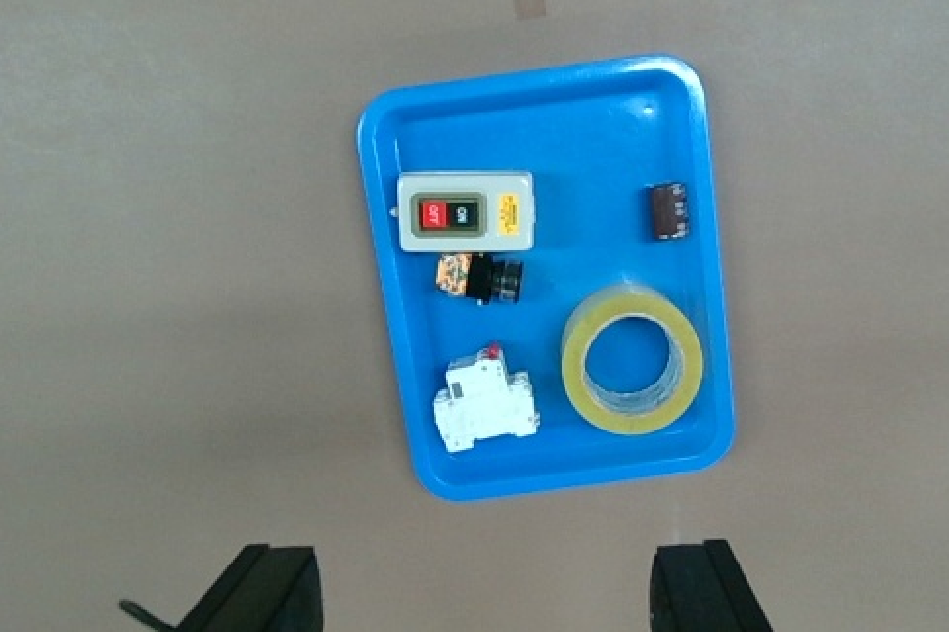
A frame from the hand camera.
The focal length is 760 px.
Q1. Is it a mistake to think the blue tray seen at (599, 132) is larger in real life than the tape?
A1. no

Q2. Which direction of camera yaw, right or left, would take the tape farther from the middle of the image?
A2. left

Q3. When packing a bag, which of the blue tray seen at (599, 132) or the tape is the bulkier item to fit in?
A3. the blue tray

